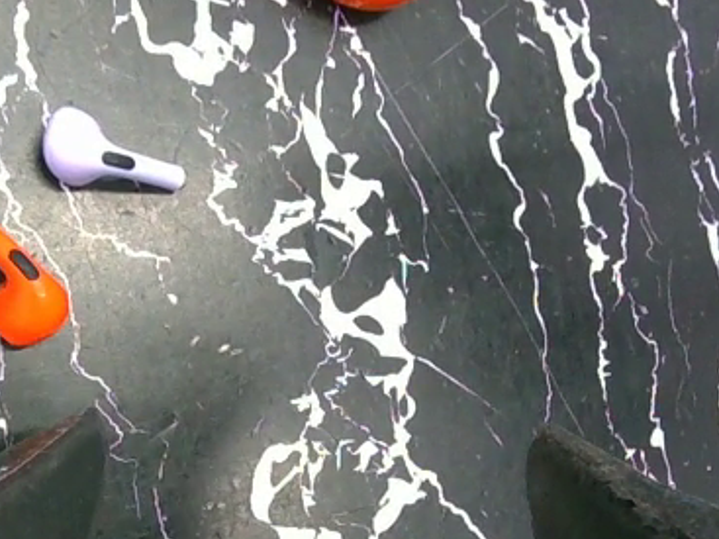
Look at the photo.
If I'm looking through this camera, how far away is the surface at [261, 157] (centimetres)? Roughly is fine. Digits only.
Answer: 20
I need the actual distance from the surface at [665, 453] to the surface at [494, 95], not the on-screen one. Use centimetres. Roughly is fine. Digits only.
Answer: 14
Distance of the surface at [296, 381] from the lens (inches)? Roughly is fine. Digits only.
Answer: 8
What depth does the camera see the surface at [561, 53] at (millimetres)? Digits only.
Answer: 262
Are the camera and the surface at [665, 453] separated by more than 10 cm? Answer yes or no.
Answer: Yes
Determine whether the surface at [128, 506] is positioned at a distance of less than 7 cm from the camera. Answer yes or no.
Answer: No
